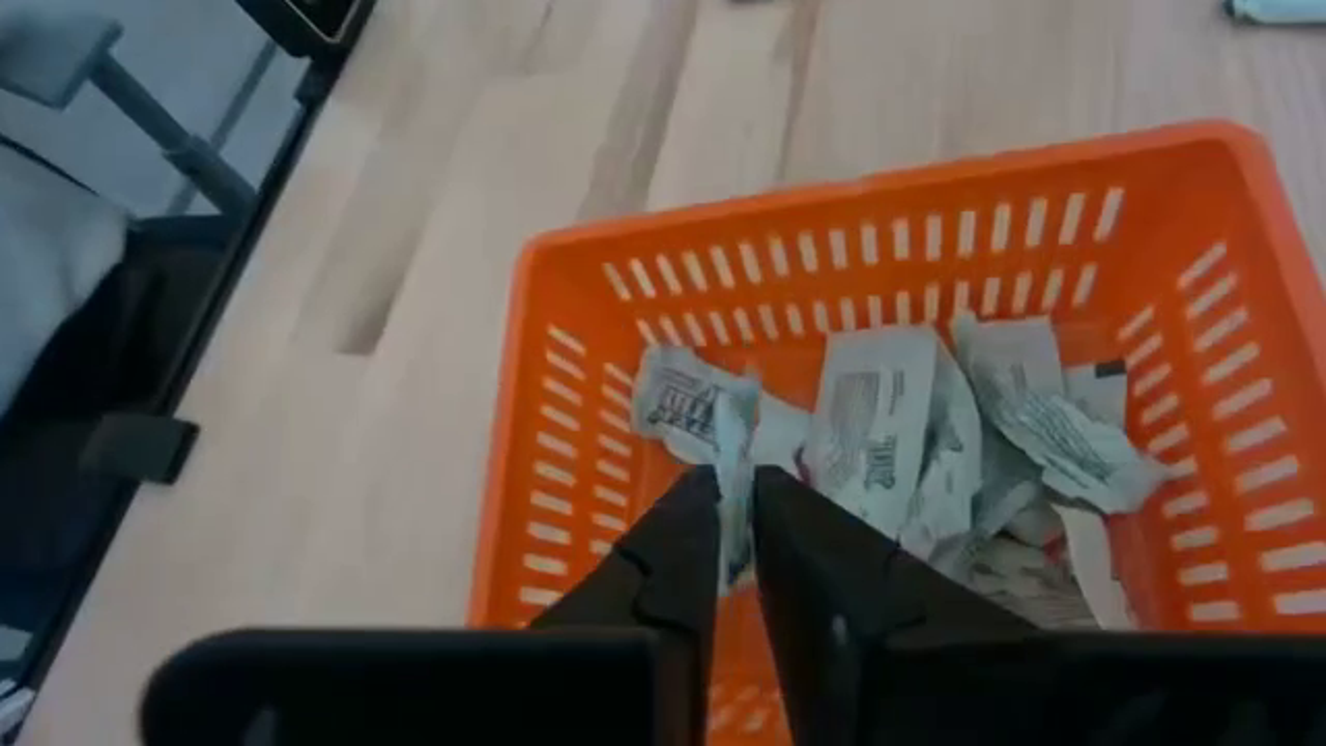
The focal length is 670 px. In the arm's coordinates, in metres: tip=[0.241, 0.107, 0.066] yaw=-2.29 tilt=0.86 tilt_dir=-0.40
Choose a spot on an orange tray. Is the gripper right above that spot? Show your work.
Orange tray: at (624, 311)
Where the gripper would land: (805, 566)
Error right in the image: about -0.038 m
Error up in the image: about 0.065 m
Image right, in the arm's axes = (cos(yaw), sin(yaw)) = (cos(-2.29), sin(-2.29)) = (-0.659, -0.752)
Image up, in the arm's axes = (-sin(yaw), cos(yaw)) = (0.752, -0.659)
Move = error right * image right + error up * image up = -0.038 * (-0.659, -0.752) + 0.065 * (0.752, -0.659) = (0.074, -0.014) m
Target = tip + move = (0.241, 0.107) + (0.074, -0.014) = (0.315, 0.093) m
Distance to move = sqrt(0.074^2 + (-0.014)^2) = 0.075 m
Lined up (within 0.02 m)? 0.075 >= 0.02, so no
